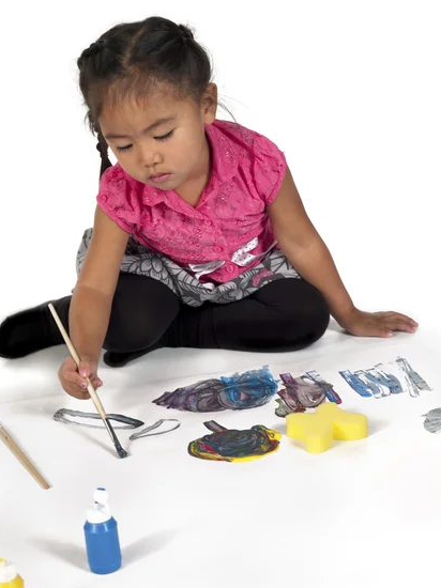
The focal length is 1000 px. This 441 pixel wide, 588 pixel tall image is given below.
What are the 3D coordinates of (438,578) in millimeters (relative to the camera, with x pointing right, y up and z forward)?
(293, -384, 1348)

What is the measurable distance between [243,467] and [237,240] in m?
0.65

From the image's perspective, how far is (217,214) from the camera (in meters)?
2.12

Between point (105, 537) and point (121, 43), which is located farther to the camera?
point (121, 43)

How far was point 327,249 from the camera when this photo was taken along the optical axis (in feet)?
7.30

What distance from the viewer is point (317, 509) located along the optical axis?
155cm

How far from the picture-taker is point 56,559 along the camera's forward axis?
4.77 ft

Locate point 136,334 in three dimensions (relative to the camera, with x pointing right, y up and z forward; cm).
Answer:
(-18, -9, 213)

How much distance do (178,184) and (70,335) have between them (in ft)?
1.34

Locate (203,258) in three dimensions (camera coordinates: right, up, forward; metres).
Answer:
(-0.04, 0.08, 2.18)

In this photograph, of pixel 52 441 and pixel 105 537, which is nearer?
pixel 105 537

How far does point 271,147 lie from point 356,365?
50 centimetres

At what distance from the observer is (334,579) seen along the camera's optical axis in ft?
4.47

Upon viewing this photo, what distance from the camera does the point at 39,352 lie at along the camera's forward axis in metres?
2.26

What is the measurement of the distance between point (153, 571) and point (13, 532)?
0.26 metres

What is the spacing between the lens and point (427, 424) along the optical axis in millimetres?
1795

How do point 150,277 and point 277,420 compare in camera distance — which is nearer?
point 277,420

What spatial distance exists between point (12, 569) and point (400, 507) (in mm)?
599

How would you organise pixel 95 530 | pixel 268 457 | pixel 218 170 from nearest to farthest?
pixel 95 530, pixel 268 457, pixel 218 170

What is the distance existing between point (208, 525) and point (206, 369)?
2.17 feet

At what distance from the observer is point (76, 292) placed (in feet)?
6.75

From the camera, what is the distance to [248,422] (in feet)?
6.08

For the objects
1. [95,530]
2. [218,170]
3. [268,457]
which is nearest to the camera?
[95,530]
